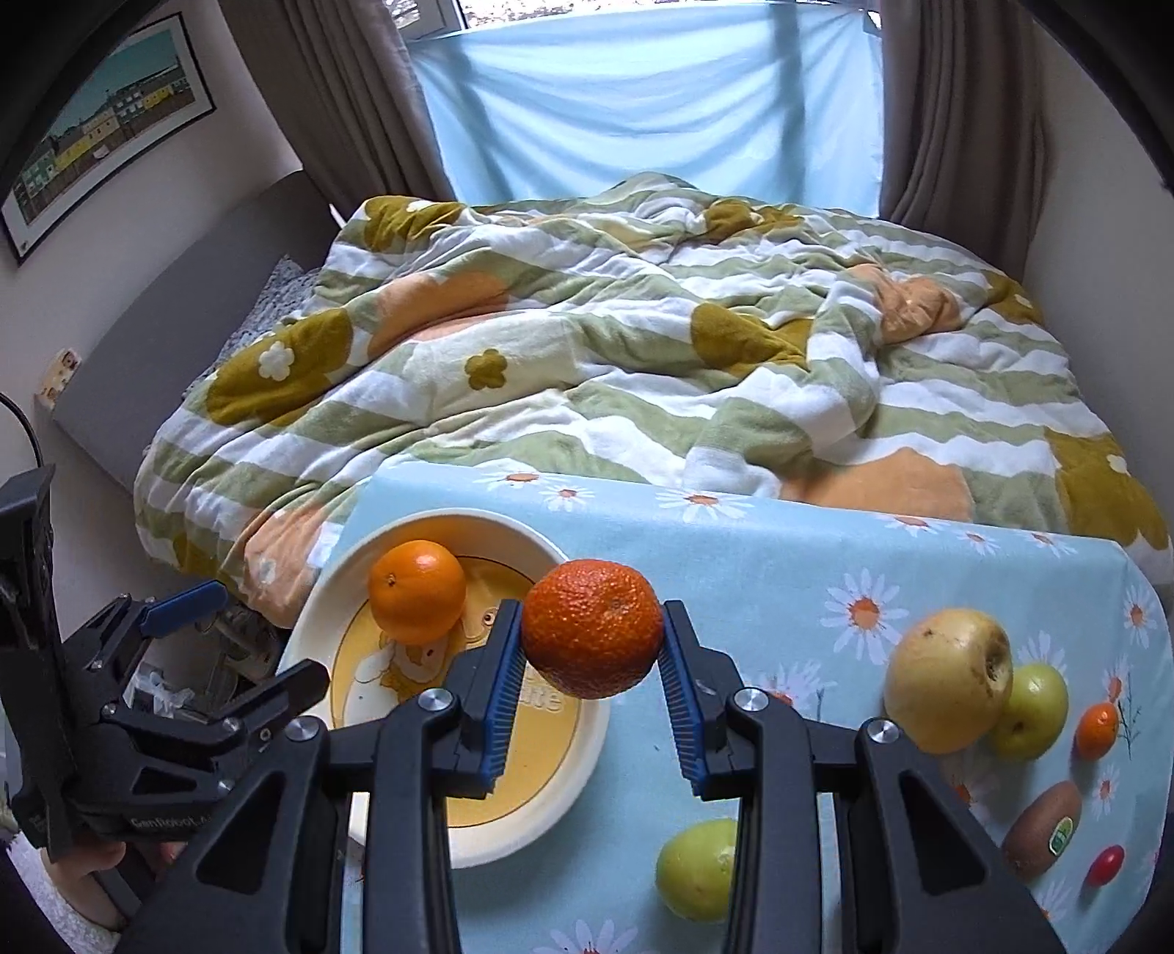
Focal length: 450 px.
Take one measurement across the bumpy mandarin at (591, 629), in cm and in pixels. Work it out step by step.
Actual span ~ 3.5 cm
Endpoints: (521, 629), (664, 629)
Span in pixels = 664 - 521 = 143 px
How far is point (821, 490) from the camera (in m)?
0.426
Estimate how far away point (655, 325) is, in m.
0.588
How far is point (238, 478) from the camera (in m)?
0.607
